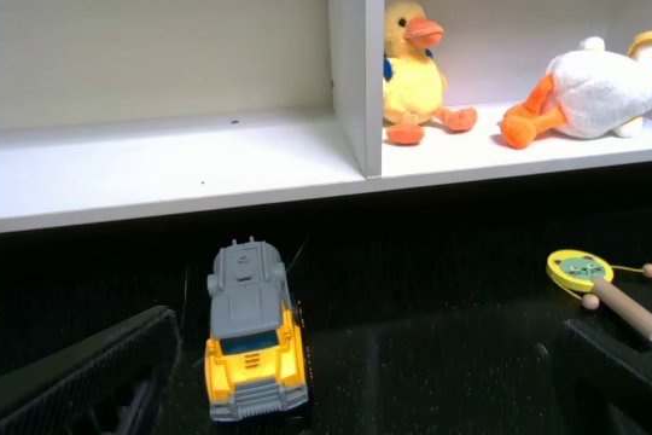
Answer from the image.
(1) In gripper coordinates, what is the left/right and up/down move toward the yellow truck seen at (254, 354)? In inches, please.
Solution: Left 2.2 in; down 3.6 in
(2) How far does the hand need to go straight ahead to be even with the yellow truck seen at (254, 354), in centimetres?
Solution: 8.8 cm
